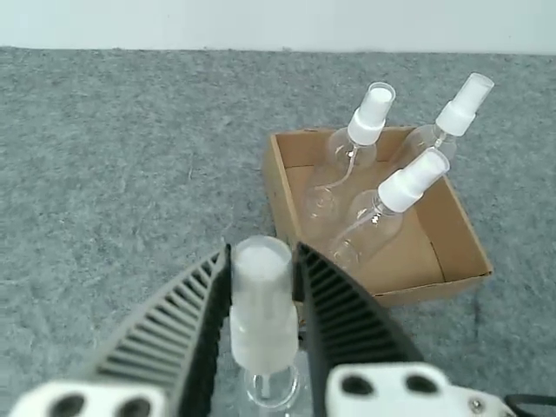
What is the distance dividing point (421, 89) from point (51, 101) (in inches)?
18.51

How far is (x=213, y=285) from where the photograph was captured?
110 mm

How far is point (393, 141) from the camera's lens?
445 mm

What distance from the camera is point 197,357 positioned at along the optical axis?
0.288 feet

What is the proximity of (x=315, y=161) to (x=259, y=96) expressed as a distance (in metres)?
0.118

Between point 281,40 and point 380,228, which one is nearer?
point 380,228

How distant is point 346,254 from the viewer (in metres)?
0.354

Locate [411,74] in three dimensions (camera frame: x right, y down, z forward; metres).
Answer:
(0.193, -0.196, 0.565)

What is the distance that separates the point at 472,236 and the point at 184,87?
14.24 inches

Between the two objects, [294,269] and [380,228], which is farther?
[380,228]

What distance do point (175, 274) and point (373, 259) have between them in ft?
0.642

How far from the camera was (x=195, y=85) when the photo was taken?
48.6 centimetres

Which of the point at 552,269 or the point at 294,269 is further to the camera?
the point at 552,269

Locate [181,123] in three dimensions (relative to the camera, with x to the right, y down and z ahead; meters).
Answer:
(-0.110, -0.100, 0.450)

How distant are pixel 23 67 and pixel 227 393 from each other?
431 mm

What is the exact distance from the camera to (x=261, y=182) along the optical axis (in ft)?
1.394

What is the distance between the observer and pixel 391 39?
0.570m

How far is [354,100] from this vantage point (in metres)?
0.519

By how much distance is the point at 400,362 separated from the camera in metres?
0.084

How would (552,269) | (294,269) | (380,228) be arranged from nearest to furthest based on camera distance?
(294,269), (380,228), (552,269)

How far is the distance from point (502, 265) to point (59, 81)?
0.536 m

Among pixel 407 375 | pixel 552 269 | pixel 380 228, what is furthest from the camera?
pixel 552 269

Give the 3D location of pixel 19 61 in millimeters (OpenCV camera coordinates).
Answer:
(-305, -177, 464)
